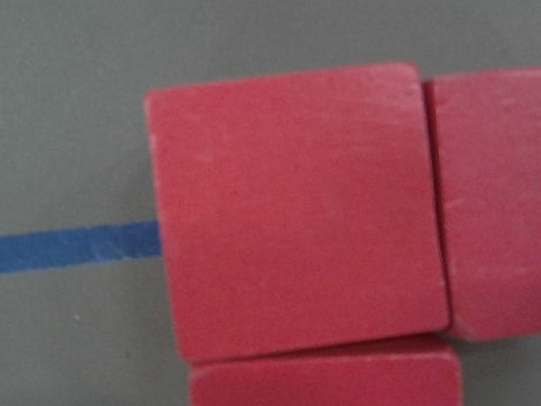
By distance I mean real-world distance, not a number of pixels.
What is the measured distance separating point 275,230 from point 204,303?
0.061 ft

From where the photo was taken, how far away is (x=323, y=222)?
4.04 inches

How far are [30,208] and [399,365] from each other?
0.10 m

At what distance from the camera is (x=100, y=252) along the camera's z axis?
0.15m

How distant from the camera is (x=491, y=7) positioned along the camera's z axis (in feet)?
0.50

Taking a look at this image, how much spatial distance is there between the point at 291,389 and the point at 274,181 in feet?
0.13

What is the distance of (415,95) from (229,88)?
0.114 feet

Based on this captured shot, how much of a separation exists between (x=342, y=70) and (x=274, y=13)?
5.6 cm

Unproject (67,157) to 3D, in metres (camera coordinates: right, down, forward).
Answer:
(-0.054, -0.012, 0.147)

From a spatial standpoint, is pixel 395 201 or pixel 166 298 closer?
pixel 395 201

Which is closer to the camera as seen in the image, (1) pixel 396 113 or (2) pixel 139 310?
(1) pixel 396 113

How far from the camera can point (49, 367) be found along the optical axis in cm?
14.9

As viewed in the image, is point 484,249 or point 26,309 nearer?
point 484,249

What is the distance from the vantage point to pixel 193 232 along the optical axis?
102 mm

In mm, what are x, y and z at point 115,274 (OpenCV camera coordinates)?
(-42, 19, 149)

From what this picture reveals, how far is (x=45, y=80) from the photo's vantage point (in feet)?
0.48

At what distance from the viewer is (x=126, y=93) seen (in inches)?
5.81

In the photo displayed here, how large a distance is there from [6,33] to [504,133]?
0.13m

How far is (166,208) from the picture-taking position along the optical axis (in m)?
0.10

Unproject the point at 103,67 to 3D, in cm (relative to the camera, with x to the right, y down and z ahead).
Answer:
(-4.5, -3.6, 14.7)

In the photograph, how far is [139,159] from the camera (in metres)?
0.15
